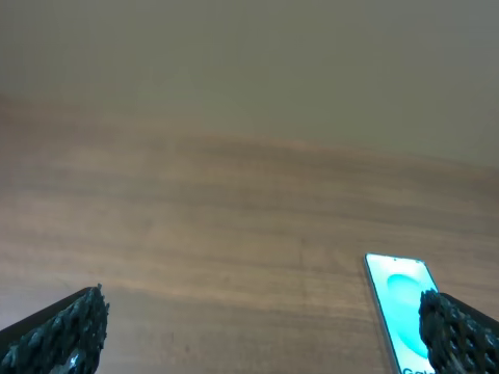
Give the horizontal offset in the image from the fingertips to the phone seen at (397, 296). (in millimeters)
right 119 mm
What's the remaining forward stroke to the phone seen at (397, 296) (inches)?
roughly 7 in
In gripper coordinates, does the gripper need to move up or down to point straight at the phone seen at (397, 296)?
down
